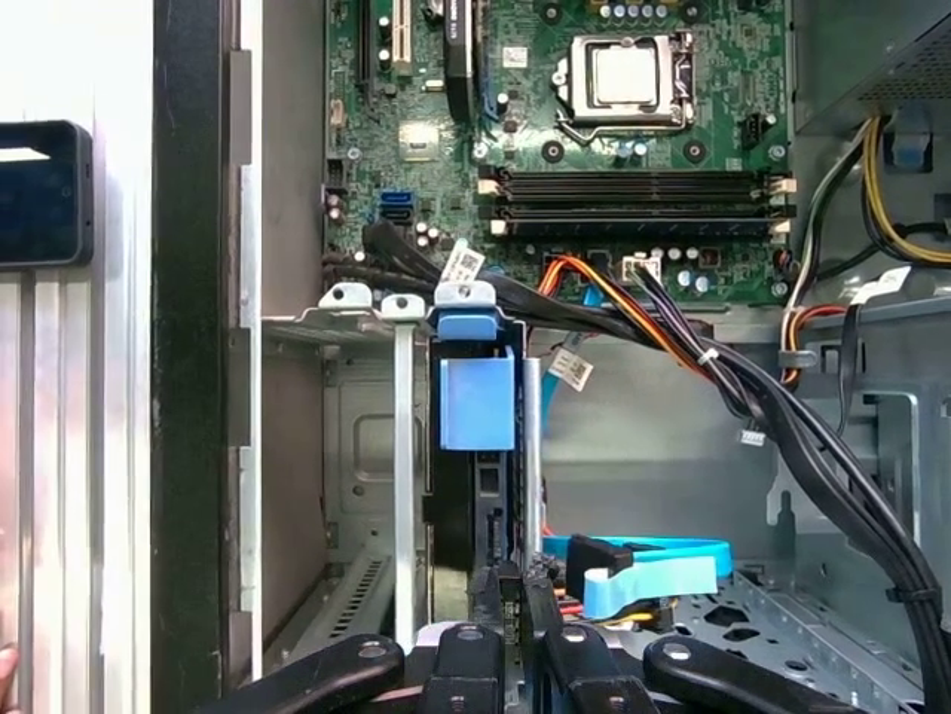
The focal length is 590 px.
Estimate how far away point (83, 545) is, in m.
0.325
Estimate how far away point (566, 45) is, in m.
0.310
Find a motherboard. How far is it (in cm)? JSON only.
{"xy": [612, 134], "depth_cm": 30.8}
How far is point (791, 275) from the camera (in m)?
0.302
